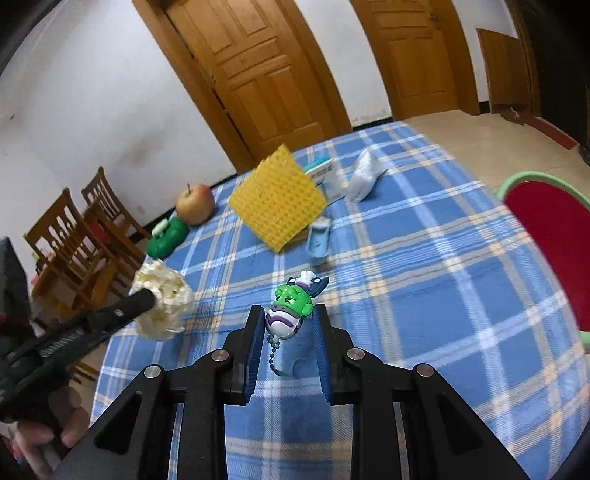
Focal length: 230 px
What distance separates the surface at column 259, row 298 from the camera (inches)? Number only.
8.1
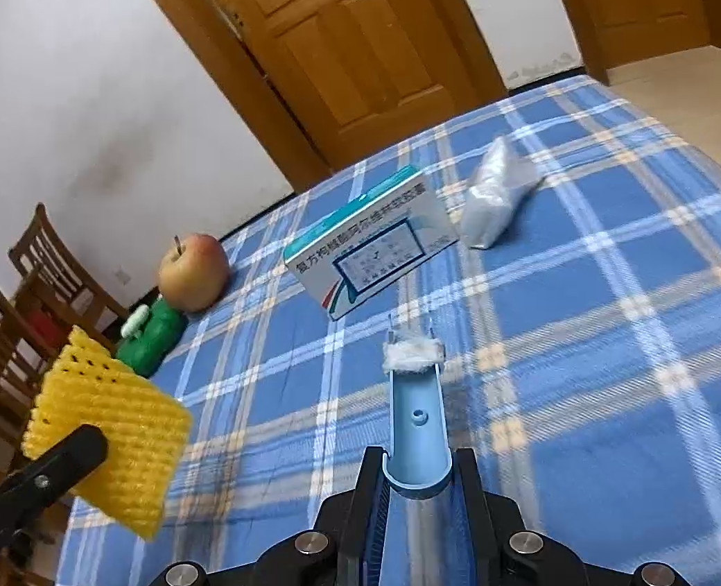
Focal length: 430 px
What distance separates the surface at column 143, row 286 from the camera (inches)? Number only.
85.4
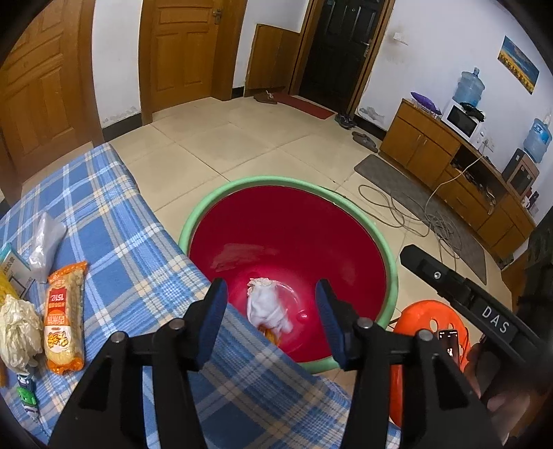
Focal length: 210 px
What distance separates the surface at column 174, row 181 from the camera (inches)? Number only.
40.0
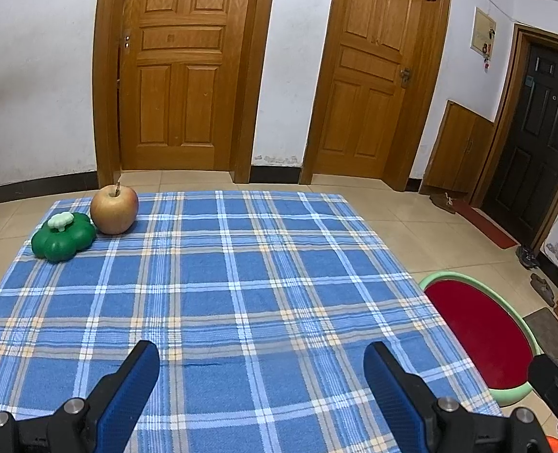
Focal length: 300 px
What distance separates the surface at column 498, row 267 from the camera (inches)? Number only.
63.1
